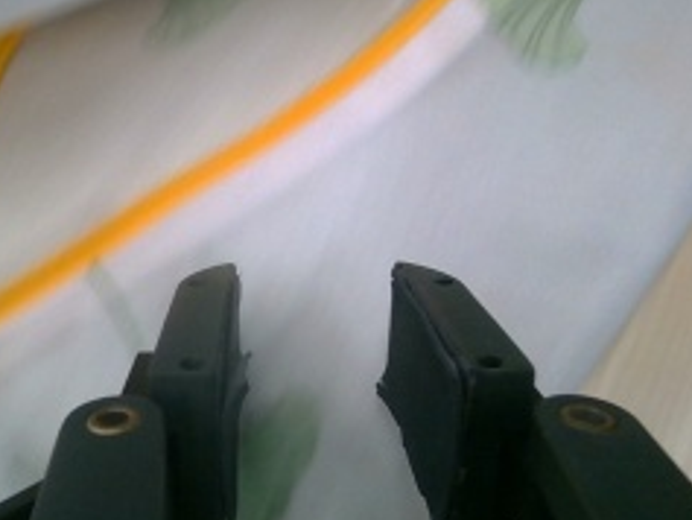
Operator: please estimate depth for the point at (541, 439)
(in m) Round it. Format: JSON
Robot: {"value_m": 0.07}
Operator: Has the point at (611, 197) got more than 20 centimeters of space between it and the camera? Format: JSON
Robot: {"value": false}
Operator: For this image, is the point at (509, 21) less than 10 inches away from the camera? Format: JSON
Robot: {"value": true}
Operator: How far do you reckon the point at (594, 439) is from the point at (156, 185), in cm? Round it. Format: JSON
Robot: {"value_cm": 10}
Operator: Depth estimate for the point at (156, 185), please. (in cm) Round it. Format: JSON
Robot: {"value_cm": 13}
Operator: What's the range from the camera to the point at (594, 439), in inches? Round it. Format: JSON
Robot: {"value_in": 3}
